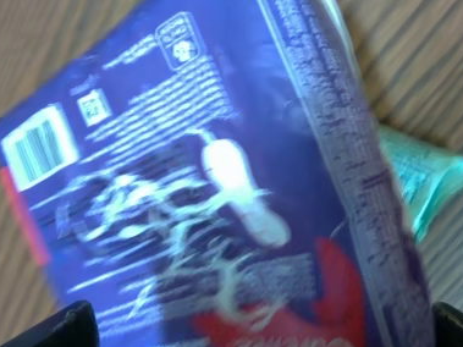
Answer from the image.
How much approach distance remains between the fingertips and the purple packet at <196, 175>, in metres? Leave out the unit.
0.04

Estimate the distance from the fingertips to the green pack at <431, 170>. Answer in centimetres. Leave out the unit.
10

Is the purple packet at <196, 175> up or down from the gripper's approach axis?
up

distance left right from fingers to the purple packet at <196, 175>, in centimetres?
2 to the left

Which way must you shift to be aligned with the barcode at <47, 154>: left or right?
left

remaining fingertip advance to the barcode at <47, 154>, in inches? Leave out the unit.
3

